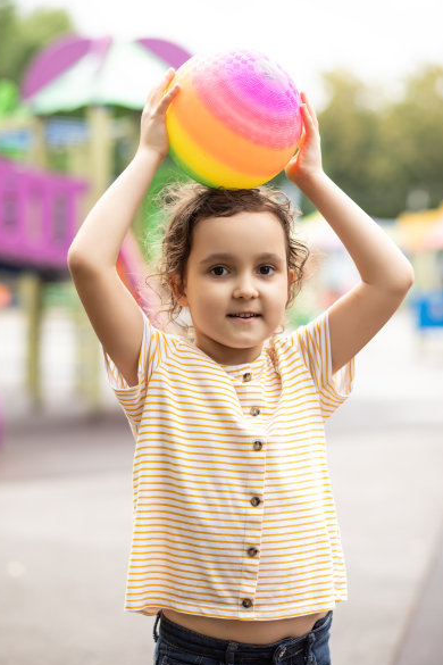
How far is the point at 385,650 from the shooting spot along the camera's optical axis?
130 inches

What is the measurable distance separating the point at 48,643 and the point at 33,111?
6967 millimetres

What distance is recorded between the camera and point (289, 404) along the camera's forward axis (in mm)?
1829

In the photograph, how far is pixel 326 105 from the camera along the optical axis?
157ft

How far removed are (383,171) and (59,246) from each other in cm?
3971

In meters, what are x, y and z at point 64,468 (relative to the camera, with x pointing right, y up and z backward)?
(-1.11, -0.96, -6.34)

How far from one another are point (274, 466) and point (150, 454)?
246 millimetres

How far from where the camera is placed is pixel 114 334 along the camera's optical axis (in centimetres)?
178

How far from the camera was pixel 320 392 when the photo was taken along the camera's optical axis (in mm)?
1907

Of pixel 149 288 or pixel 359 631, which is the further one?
pixel 359 631

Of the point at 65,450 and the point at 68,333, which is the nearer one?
the point at 65,450

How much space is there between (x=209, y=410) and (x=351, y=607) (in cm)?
229

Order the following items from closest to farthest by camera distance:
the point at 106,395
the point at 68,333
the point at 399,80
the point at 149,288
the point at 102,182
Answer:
the point at 149,288 → the point at 102,182 → the point at 106,395 → the point at 68,333 → the point at 399,80

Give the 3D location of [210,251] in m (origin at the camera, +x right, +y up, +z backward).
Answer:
(-0.02, 0.16, -1.77)

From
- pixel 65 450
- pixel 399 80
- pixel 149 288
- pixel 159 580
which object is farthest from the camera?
pixel 399 80

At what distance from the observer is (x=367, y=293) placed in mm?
1850

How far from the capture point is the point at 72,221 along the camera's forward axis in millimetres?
8337

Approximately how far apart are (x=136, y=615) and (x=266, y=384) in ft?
7.13

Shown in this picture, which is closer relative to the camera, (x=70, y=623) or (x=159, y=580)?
(x=159, y=580)

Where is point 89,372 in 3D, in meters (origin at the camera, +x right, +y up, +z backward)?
(-1.32, -0.40, -9.00)

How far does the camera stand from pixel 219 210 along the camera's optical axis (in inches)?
71.1

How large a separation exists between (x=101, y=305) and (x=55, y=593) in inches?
96.9

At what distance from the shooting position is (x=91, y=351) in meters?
9.00
